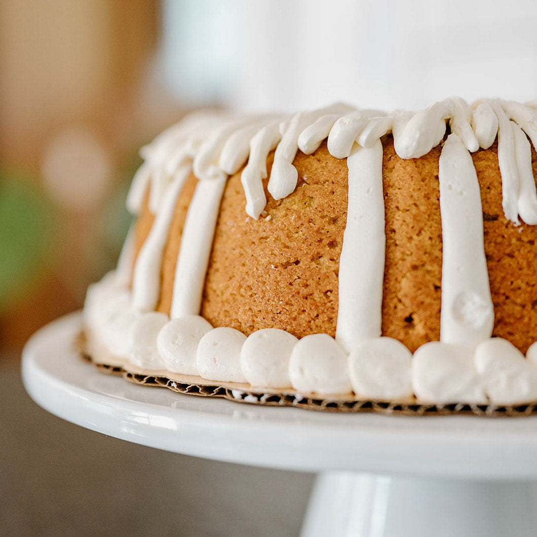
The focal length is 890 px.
Query: Please report the distance between the lens and the white frosting drip located at (462, 249). [cm]
Result: 31.8cm
Query: What depth does the camera see the frosting bead located at (445, 374) at? [cm]
Result: 30.0cm
Query: Estimate how far from the lens the surface at (298, 275) is. [cm]
Result: 33.8cm
